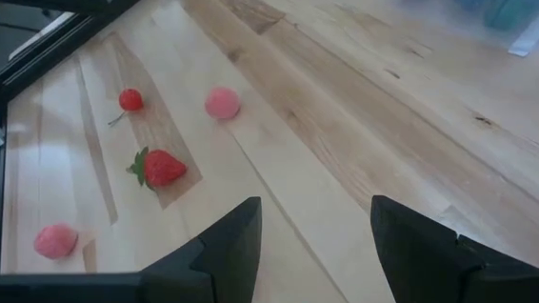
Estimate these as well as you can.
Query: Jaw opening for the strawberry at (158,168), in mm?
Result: Roughly 39 mm
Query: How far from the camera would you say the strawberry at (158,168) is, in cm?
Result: Roughly 27.0 cm
